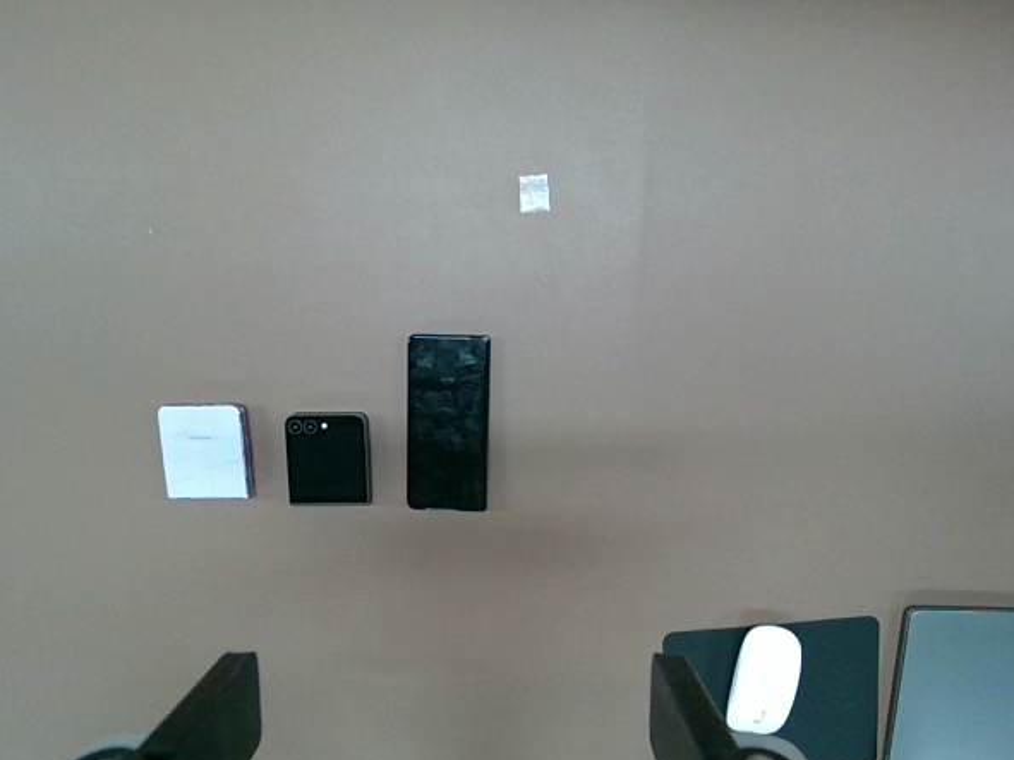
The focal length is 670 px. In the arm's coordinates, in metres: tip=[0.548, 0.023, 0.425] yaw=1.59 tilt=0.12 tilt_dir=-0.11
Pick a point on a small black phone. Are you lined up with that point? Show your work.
Small black phone: pixel (448, 364)
Going straight down, the gripper lands at: (493, 388)
Error right in the image ≈ -0.039 m
Error up in the image ≈ 0.024 m
Image right, in the arm's axes = (cos(yaw), sin(yaw)) = (cos(1.59), sin(1.59)) = (-0.019, 1.000)
Image up, in the arm's axes = (-sin(yaw), cos(yaw)) = (-1.000, -0.019)
Move = error right × image right + error up × image up = -0.039 × (-0.019, 1.000) + 0.024 × (-1.000, -0.019) = (-0.023, -0.039) m
Goal = tip + move = (0.548, 0.023) + (-0.023, -0.039) = (0.525, -0.016) m
Distance to move = √((-0.023)² + (-0.039)²) = 0.045 m
Lined up (within 0.02 m)? 0.045 ≥ 0.02, so no
